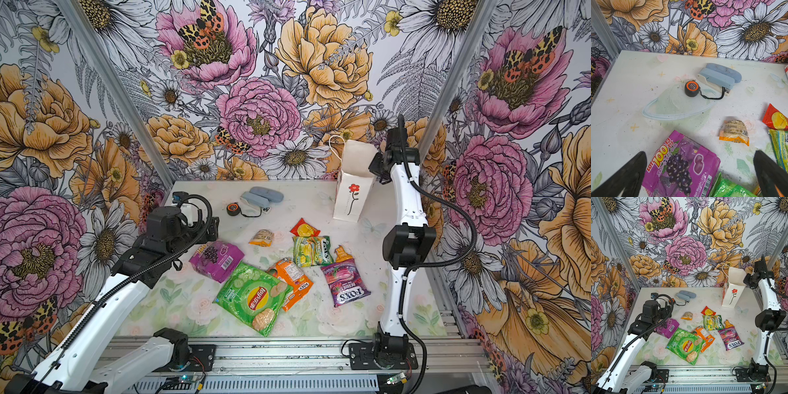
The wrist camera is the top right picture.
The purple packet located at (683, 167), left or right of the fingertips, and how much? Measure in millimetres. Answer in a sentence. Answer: Taken left-right from the claw, the purple packet located at (683, 167) is located 37 mm left.
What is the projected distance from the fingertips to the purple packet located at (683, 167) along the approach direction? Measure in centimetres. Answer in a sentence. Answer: The purple packet located at (683, 167) lies ahead of the gripper tips, along the gripper axis, by 9.5 cm.
